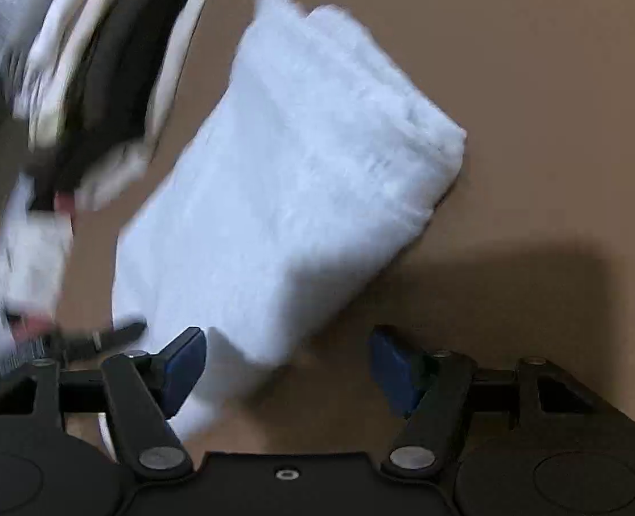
<question>Estimate the camera's range to point (126, 438).</question>
<answer>approximately 0.062 m</answer>
<question>Estimate the distance between the camera and point (59, 41).</question>
<answer>approximately 0.378 m</answer>
<question>From where this photo was taken, how far away is point (412, 452)?</question>
<answer>approximately 0.063 m</answer>
<question>Which is farther out, point (127, 55) or point (612, 64)?</question>
<answer>point (127, 55)</answer>
<question>Based on this photo, what's the distance between point (127, 55) and point (612, 64)?</question>
<answer>approximately 0.497 m</answer>
